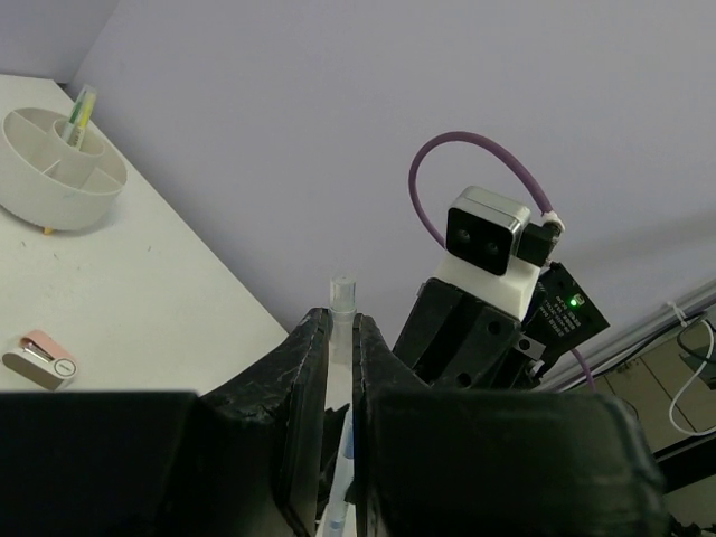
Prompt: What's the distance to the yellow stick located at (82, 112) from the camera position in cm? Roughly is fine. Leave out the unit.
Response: 56

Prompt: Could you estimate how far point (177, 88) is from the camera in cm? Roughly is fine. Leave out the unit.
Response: 78

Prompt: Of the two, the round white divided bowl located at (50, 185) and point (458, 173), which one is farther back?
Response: point (458, 173)

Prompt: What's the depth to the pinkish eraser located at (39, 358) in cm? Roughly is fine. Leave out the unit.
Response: 44

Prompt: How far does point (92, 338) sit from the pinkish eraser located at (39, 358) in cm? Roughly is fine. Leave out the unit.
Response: 9

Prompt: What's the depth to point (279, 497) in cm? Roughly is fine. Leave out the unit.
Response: 6

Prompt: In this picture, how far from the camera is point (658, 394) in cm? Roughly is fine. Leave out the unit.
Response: 327

